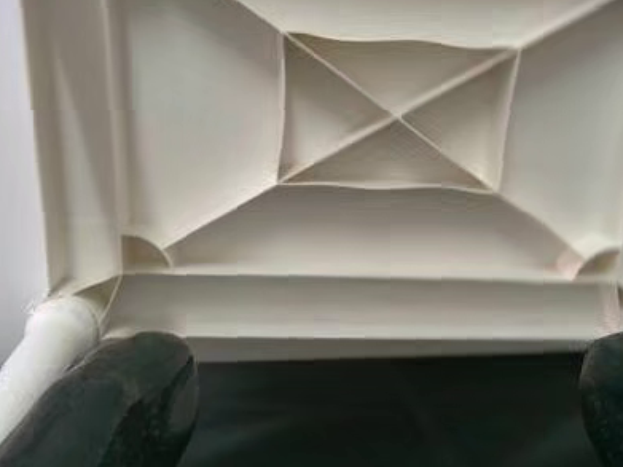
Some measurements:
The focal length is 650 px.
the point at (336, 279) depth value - 46cm
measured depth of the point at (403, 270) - 46cm
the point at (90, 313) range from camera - 44cm
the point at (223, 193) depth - 45cm
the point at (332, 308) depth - 46cm
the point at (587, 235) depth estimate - 48cm
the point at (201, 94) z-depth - 43cm
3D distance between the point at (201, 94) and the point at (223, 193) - 6cm
